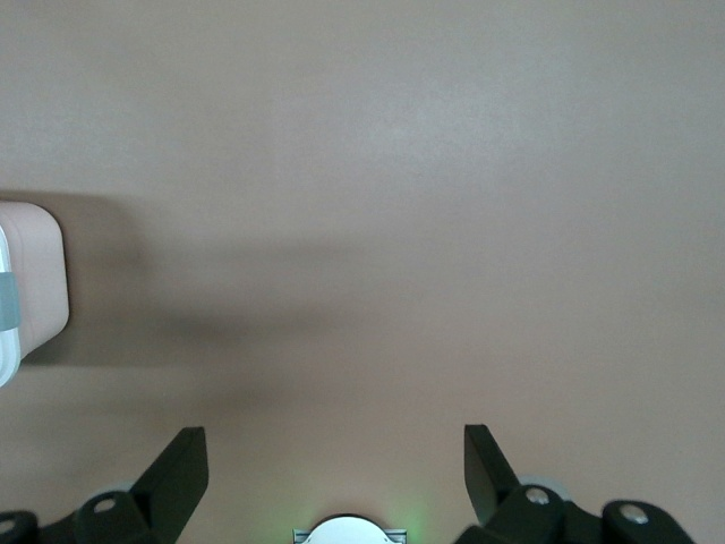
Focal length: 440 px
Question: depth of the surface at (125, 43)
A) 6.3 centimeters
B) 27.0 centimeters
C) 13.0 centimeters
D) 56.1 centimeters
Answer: D)

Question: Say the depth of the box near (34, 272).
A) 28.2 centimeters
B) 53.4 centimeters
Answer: B)

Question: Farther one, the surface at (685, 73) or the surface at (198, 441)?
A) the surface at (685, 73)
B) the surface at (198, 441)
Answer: A)

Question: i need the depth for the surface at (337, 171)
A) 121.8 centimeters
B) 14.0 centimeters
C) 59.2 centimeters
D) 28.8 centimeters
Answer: C)

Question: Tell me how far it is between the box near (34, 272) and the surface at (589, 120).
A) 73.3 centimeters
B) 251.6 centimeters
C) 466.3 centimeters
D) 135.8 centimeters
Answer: A)

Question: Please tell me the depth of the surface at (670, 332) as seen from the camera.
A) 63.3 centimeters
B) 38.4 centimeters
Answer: A)

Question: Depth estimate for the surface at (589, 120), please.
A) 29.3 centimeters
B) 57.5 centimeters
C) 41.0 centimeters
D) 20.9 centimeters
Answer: B)

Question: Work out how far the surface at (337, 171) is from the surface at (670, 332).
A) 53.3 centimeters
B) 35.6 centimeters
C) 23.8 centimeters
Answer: A)

